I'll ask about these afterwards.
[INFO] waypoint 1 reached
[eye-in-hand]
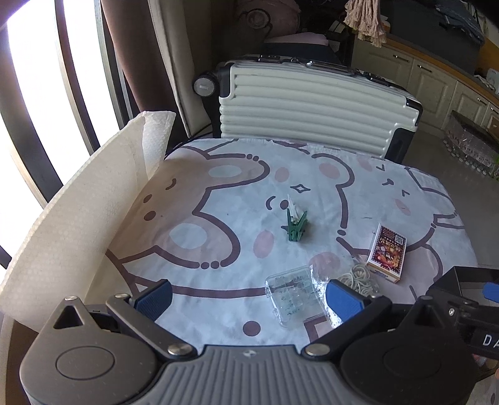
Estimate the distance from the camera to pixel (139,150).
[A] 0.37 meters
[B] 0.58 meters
[A] 0.37 meters
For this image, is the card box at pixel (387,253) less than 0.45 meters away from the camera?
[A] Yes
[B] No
[A] Yes
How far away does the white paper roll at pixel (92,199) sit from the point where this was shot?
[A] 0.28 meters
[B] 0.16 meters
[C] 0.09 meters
[A] 0.28 meters
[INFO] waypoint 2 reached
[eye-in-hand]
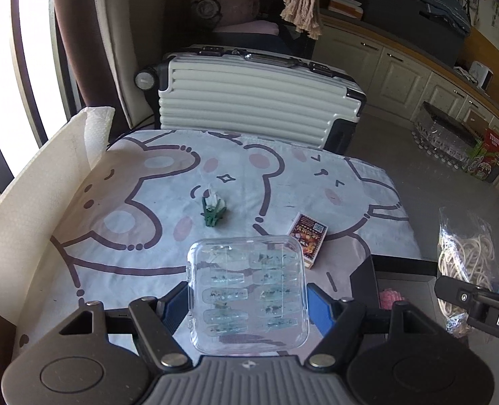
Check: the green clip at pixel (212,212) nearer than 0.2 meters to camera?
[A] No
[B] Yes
[A] No
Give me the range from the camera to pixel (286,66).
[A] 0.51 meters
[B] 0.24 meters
[A] 0.51 meters
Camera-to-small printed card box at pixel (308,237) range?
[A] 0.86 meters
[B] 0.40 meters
[B] 0.40 meters
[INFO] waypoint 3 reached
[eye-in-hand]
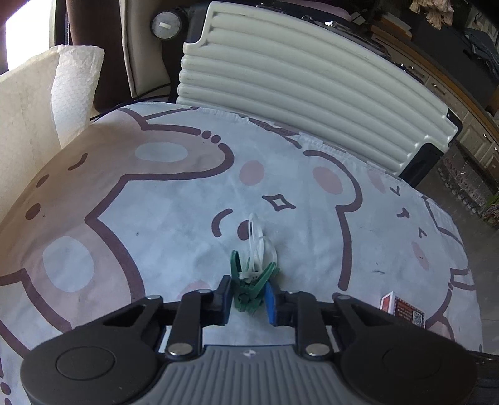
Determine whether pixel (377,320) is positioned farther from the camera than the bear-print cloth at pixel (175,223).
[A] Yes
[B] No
[B] No
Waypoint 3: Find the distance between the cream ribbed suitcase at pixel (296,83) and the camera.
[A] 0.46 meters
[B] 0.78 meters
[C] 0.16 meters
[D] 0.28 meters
[D] 0.28 meters
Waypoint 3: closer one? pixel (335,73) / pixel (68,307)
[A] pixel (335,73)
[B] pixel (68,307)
[B] pixel (68,307)
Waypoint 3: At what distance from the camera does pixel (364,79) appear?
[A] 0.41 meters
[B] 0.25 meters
[B] 0.25 meters
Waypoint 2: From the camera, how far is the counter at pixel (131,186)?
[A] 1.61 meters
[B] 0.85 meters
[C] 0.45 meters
[C] 0.45 meters
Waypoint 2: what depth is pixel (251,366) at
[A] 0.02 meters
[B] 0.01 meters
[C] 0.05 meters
[C] 0.05 meters
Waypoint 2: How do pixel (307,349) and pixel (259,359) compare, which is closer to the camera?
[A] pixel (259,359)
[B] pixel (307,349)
[A] pixel (259,359)
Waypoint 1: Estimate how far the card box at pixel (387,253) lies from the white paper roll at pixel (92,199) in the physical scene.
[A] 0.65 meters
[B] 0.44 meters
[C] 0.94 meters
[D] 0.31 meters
[B] 0.44 meters
